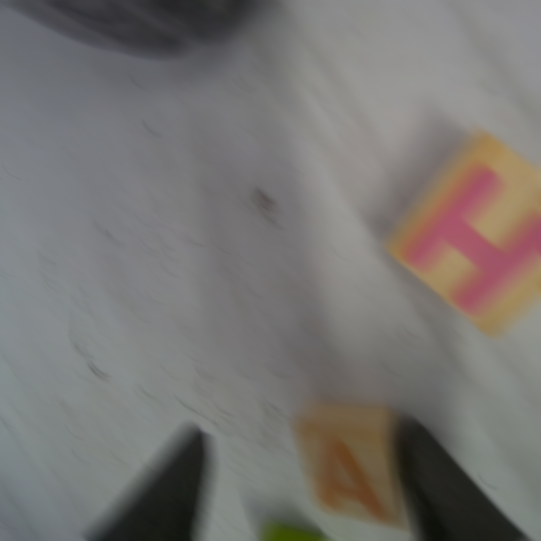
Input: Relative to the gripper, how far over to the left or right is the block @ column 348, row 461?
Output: right: 0.012 m
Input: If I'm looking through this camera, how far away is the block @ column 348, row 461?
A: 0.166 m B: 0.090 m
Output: B
